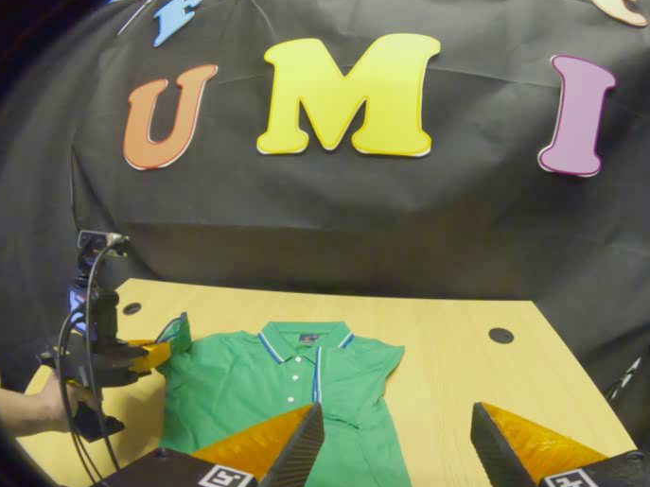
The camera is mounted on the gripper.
At what distance from the camera does the spot at pixel column 380, row 302 appear? Give it in inches. Roughly is fine.
26 inches
The spot at pixel column 426, row 84 closer than 9 inches to the lens?
No
What's the camera depth reading for the spot at pixel column 452, row 381? Give it in inches. Roughly is fine.
16 inches
How much distance separates the camera from the spot at pixel column 368, row 438? Give it in inches. Roughly is fine.
12 inches
